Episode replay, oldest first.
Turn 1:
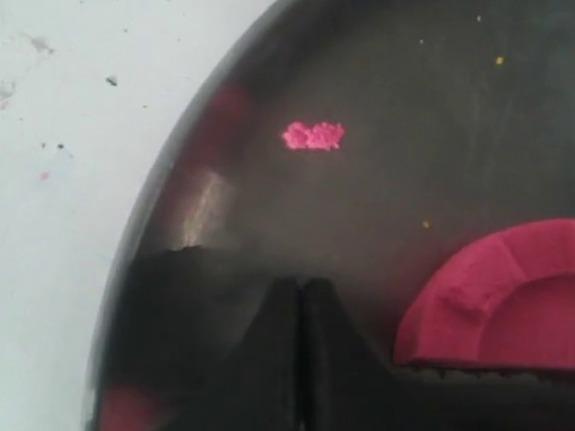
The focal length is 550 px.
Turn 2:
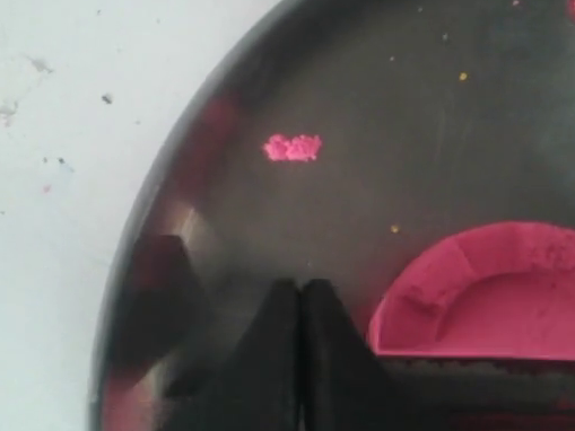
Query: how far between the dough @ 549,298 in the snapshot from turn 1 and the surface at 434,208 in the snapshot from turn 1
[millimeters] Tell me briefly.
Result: I get 31mm.
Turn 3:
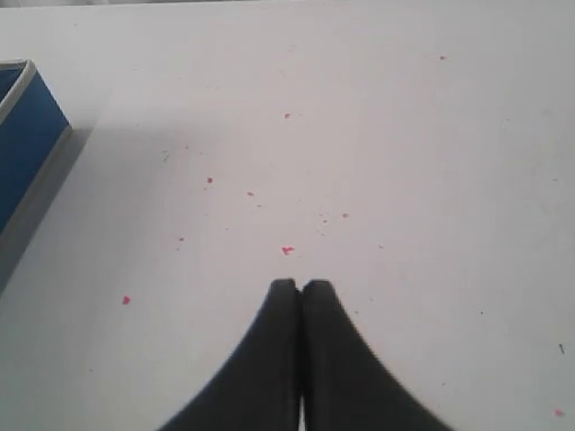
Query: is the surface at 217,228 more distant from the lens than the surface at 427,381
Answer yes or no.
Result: yes
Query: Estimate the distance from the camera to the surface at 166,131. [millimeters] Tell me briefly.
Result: About 593mm.
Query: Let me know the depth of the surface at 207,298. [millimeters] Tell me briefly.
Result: Around 453mm.
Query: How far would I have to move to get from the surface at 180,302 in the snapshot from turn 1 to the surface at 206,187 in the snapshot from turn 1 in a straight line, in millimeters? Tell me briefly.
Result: They're about 27mm apart.
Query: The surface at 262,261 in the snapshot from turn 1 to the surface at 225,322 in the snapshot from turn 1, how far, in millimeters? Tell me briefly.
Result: About 16mm, straight-line.
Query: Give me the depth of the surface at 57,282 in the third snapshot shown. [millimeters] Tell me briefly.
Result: It's about 480mm away.
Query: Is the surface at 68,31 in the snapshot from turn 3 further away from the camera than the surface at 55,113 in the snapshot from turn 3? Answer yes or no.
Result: yes
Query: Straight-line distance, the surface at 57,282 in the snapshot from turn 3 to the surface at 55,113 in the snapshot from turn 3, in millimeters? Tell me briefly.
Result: approx 199mm
